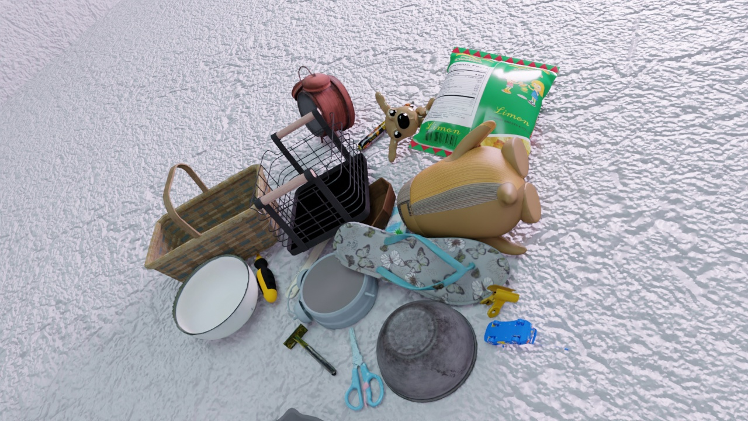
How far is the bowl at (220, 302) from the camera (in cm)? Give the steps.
Edge pixels: (175, 297), (258, 297)
Real size: about 14.3 cm
Size in pixels = 258 - 175 = 83 px
Focal length: about 540 px
Depth = focal length * real size / size in pixels = 540 * 14.3 / 83 = 93.0 cm
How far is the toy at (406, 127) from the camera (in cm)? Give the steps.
Edge pixels: (434, 97), (389, 161)
Real size: about 14.5 cm
Size in pixels = sqrt((434 - 389)^2 + (161 - 97)^2) = 78 px
Depth = focal length * real size / size in pixels = 540 * 14.5 / 78 = 100.4 cm
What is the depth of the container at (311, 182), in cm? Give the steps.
Edge pixels: (271, 135), (333, 235)
Real size: about 20.7 cm
Size in pixels = sqrt((333 - 271)^2 + (235 - 135)^2) = 118 px
Depth = focal length * real size / size in pixels = 540 * 20.7 / 118 = 94.7 cm
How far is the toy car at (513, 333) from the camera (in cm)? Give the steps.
Edge pixels: (485, 332), (537, 332)
Real size: about 6.8 cm
Size in pixels = 537 - 485 = 52 px
Depth = focal length * real size / size in pixels = 540 * 6.8 / 52 = 70.6 cm
